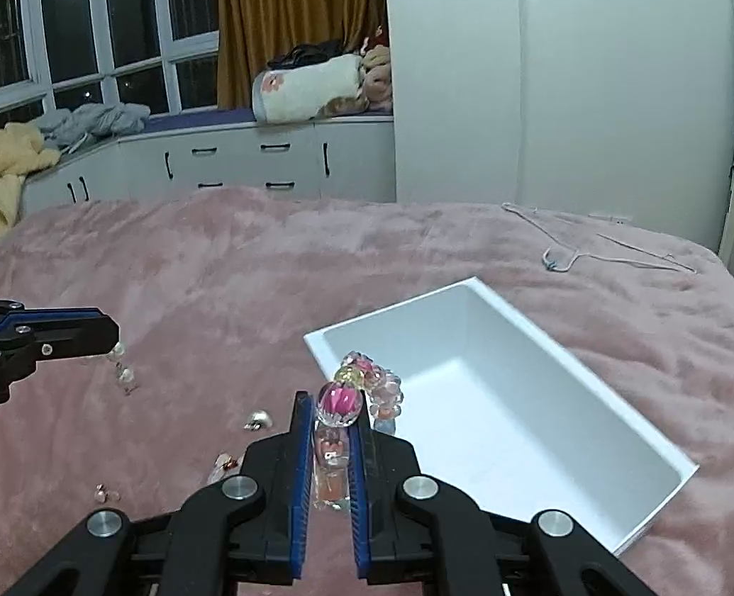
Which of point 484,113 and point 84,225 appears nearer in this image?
point 84,225

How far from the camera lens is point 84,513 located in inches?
11.38

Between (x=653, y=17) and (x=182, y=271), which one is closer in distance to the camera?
(x=182, y=271)

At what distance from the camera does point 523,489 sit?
1.101ft

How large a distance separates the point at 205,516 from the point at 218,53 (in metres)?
2.539

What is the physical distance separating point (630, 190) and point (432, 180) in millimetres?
678

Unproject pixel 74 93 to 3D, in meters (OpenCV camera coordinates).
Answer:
(-1.819, -1.295, 2.063)

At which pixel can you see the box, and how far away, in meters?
[509, 387], 0.401 meters

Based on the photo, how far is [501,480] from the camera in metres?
0.346

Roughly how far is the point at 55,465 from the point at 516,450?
1.460 ft

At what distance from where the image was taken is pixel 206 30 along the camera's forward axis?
2.047m

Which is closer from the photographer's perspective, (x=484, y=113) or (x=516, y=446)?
(x=516, y=446)

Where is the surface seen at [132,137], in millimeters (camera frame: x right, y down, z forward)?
(-1140, -793, 1817)

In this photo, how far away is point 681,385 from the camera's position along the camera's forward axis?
39.3cm

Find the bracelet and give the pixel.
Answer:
(367, 387)

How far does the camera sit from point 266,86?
1549mm

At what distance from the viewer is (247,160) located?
1757mm

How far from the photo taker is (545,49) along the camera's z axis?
1.052 meters

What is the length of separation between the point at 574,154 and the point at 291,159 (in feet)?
3.598
